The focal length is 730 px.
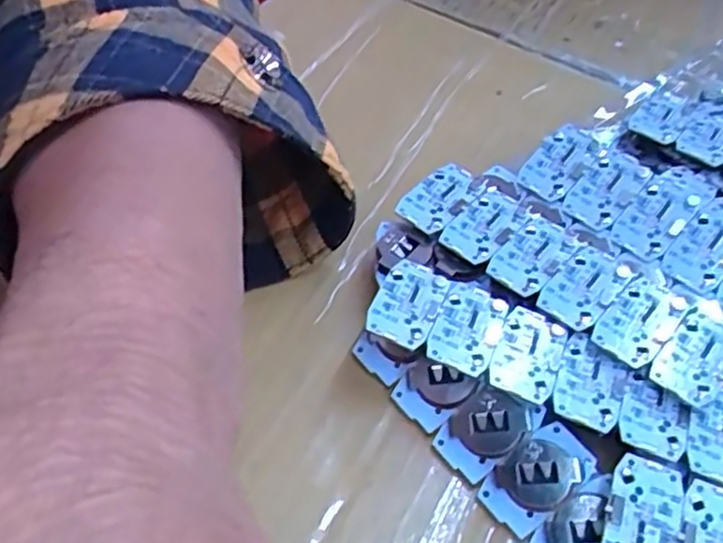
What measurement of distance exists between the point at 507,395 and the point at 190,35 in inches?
4.98

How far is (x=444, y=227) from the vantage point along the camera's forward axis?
23.2 centimetres

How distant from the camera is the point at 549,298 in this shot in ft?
0.707

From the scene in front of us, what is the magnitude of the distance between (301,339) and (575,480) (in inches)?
3.52

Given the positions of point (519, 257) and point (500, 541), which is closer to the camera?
point (500, 541)

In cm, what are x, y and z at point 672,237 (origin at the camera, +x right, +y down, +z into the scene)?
(9.7, -1.1, 22.9)

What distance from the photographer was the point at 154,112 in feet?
0.555

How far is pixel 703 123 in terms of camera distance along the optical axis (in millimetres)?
270

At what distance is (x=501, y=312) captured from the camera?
21.2cm

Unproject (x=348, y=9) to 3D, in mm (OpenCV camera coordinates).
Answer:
(-7, -135, 378)

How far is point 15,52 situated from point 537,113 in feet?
0.720

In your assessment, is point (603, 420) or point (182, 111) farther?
point (603, 420)

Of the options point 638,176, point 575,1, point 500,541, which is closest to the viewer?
point 500,541

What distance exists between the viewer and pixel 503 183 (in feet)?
0.816

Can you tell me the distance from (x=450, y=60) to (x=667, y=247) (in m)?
0.149

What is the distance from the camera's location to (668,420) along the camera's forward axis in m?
0.195

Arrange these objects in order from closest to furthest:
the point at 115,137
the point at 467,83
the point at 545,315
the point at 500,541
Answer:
1. the point at 115,137
2. the point at 500,541
3. the point at 545,315
4. the point at 467,83

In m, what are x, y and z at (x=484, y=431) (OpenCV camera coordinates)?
(0.034, 0.044, 0.201)

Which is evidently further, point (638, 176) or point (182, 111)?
point (638, 176)

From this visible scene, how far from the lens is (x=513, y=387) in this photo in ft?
0.651

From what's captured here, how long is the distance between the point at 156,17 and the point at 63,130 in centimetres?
4.5

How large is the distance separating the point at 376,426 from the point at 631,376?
0.073 metres

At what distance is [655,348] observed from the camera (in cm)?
20.4
